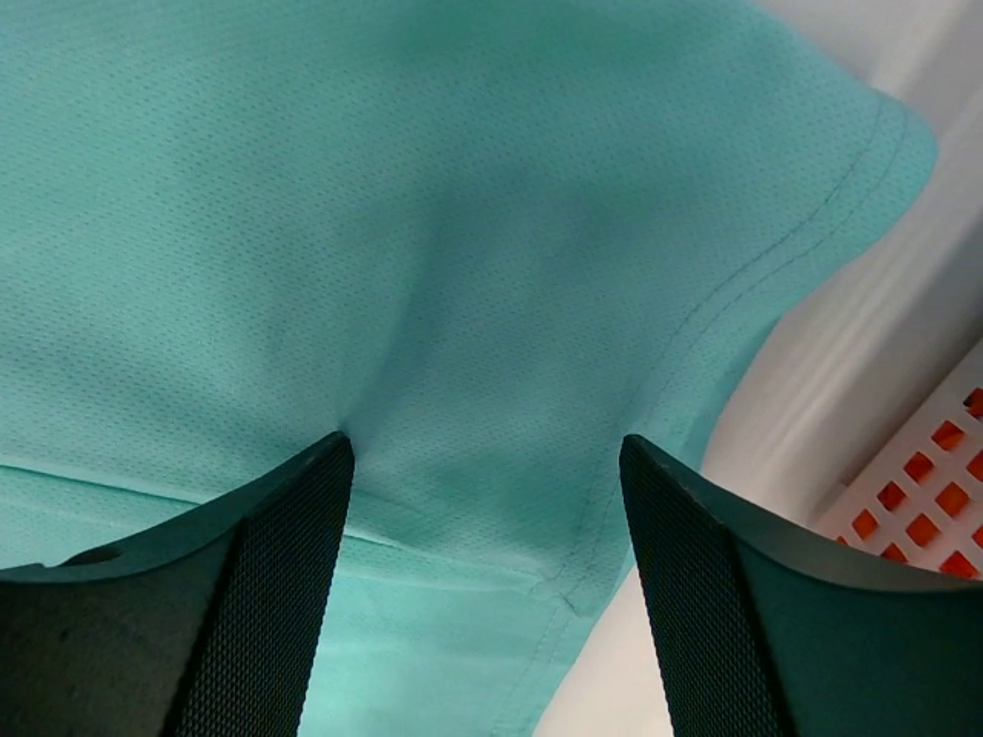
Along the gripper's pointing direction, the teal cloth at (489, 238) lies ahead of the fingertips by 2.2 cm.
